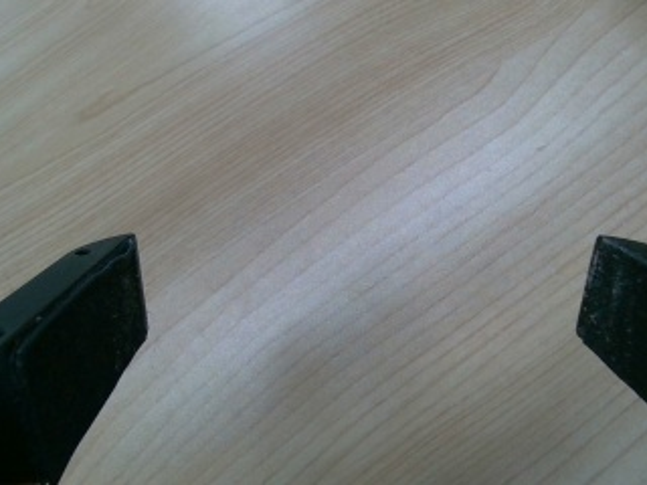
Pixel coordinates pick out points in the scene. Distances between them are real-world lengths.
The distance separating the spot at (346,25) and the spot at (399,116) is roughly 2 inches.
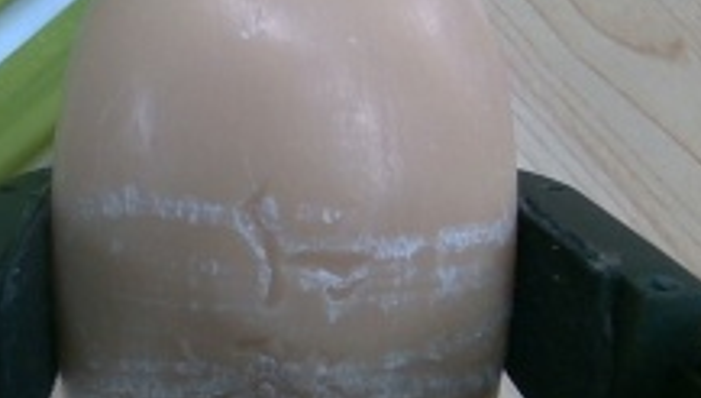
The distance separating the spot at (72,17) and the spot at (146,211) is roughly 4 inches.
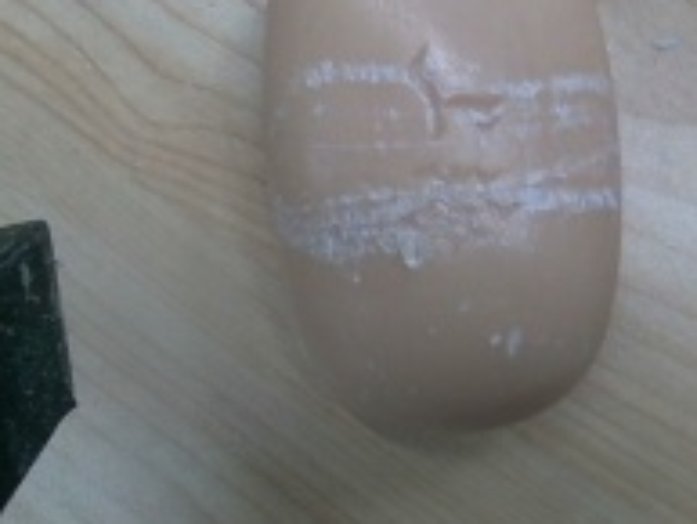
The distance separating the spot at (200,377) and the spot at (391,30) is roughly 3 inches.
